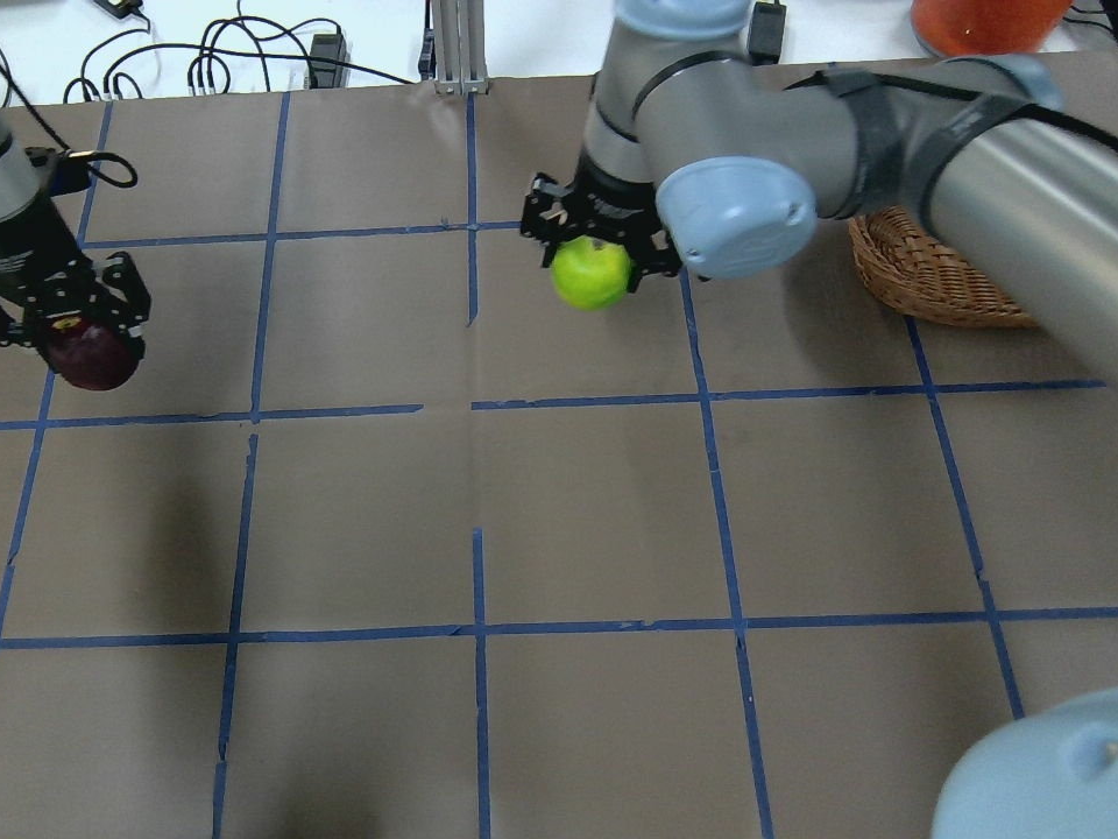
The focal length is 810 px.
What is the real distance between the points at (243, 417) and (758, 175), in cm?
62.5
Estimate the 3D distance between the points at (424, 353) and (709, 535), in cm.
36.0
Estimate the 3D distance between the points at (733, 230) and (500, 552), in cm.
45.8
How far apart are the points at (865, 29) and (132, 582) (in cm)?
123.5
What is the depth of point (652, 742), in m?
0.739
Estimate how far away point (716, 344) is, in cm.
90.0
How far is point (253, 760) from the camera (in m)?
0.746
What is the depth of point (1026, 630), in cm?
76.1
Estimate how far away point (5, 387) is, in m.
0.926
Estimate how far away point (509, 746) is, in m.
0.740
